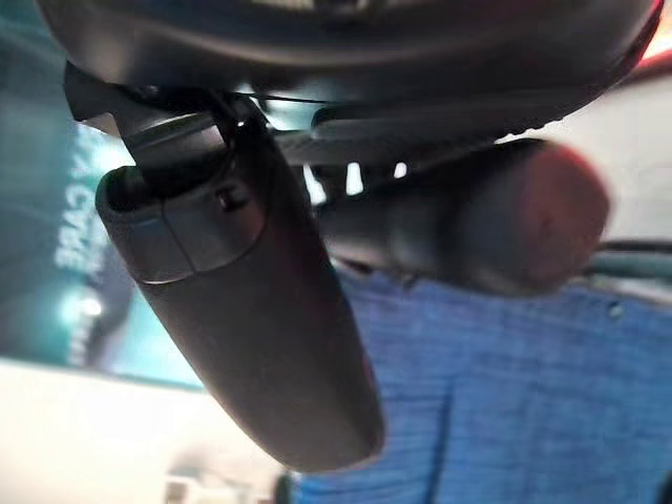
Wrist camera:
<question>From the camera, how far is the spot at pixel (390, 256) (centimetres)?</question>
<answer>11.4</answer>
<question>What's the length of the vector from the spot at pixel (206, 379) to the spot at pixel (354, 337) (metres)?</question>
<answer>0.033</answer>
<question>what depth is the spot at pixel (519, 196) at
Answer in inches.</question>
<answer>3.5</answer>
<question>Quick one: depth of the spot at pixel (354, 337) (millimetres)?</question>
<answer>72</answer>
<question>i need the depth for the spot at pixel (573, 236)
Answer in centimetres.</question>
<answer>9.4</answer>
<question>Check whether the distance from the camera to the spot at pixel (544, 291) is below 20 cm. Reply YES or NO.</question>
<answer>YES.</answer>
